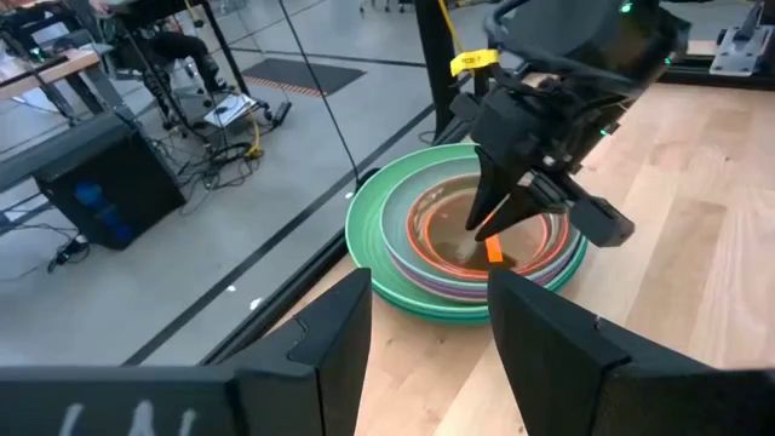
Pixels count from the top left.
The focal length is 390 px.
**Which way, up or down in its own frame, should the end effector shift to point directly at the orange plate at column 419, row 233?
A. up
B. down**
B

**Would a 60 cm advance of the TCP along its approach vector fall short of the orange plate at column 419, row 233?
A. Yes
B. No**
B

